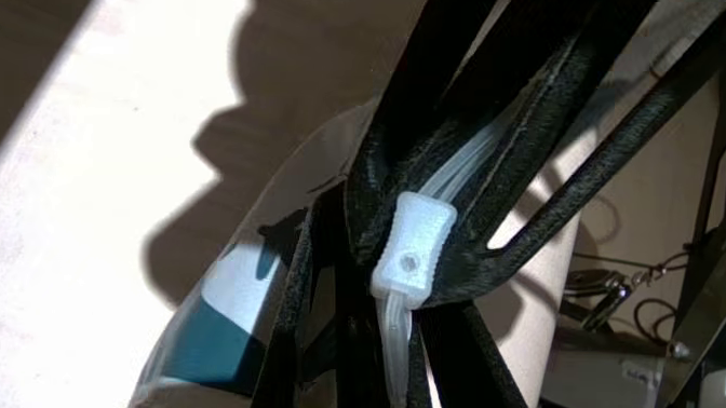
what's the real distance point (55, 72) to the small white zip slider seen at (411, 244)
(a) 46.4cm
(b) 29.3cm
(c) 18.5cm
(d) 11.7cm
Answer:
c
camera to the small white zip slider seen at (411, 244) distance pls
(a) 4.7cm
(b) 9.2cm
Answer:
b
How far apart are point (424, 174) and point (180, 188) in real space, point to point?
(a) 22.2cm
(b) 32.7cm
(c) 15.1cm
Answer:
c
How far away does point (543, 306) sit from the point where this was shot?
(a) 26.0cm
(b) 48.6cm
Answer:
a
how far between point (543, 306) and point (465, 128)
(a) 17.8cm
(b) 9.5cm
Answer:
a
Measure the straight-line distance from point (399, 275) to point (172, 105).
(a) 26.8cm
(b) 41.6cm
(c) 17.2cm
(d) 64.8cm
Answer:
c
